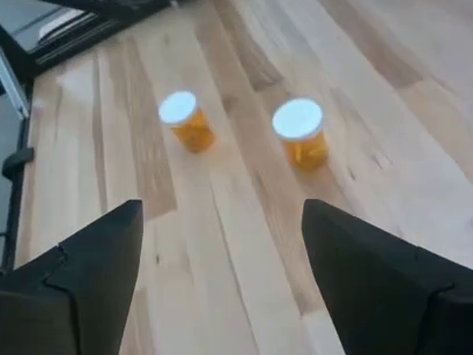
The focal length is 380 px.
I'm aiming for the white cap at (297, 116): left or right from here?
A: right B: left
A: right

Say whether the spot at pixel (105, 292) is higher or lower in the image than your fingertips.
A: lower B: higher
A: lower

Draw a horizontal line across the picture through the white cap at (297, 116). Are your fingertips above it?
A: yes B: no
B: no

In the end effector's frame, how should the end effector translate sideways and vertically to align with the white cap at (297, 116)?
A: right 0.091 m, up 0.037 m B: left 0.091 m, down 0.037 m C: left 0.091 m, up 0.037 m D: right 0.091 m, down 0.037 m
D: right 0.091 m, down 0.037 m

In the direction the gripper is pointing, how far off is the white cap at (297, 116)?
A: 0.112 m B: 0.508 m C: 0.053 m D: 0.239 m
D: 0.239 m

